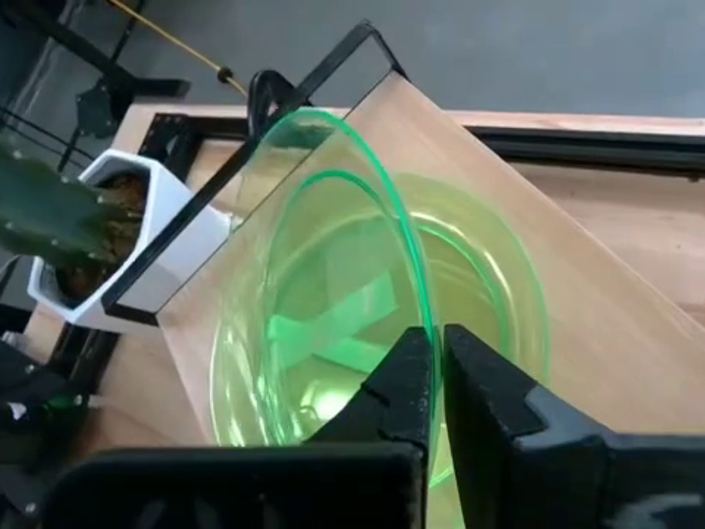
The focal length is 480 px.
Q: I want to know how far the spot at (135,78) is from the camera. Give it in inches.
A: It's about 94.5 in away.
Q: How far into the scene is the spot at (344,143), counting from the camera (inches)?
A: The spot at (344,143) sits about 10.0 in away.
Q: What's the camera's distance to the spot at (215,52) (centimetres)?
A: I'd estimate 232.7 cm.
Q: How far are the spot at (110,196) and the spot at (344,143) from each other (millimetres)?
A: 201 mm or so.
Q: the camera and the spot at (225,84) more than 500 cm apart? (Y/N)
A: N
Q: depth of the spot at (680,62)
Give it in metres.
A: It's roughly 1.153 m from the lens.
